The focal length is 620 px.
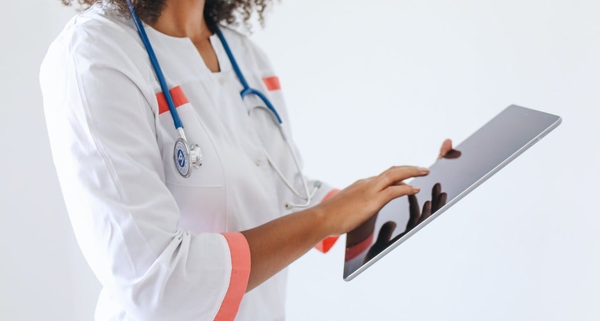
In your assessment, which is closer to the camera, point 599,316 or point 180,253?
point 180,253

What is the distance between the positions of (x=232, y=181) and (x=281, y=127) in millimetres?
233

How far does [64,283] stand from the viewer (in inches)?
66.9

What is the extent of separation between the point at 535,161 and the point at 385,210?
0.62 metres

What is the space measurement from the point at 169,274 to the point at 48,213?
40.7 inches

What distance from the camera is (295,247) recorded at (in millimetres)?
824

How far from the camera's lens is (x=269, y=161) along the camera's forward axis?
1024 mm

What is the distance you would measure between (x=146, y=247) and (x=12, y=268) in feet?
3.20

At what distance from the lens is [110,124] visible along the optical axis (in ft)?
2.37

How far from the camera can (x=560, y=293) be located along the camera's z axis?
4.66ft

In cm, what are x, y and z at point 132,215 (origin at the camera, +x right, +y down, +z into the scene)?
(-19, 6, 71)

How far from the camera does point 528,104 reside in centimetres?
143

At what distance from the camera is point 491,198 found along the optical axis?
1.50 metres

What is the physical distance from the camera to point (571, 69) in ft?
4.51

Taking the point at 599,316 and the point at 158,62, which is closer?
the point at 158,62

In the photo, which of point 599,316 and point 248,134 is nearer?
point 248,134

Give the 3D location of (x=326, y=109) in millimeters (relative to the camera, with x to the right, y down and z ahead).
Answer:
(73, -141, 1708)

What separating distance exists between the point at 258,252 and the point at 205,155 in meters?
0.16

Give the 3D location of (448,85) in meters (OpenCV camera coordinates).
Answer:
(0.37, -0.19, 1.54)

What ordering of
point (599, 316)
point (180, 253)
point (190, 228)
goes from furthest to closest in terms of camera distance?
point (599, 316) > point (190, 228) > point (180, 253)

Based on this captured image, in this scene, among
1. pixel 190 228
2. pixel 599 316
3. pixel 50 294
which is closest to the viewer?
pixel 190 228

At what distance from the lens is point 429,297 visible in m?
1.60

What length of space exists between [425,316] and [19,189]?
1.07 metres
